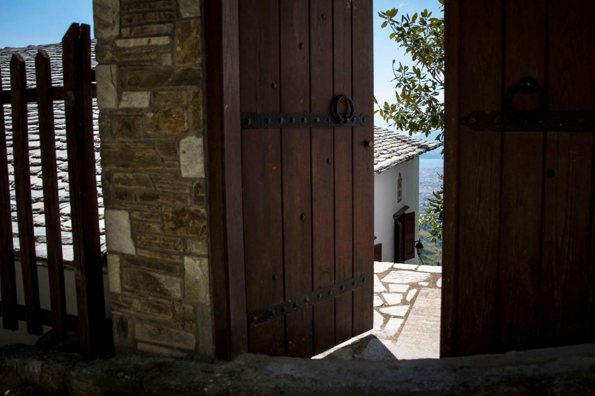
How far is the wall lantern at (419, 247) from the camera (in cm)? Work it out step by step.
Edges: (417, 240), (421, 254)
Actual size ≈ 32.2 cm
Size in the image = √((421 − 417)² + (254 − 240)²) = 15 px
Focal length ≈ 540 px
Distance = focal length × actual size ÷ size in the image = 540 × 32.2 ÷ 15 = 1159.2 cm
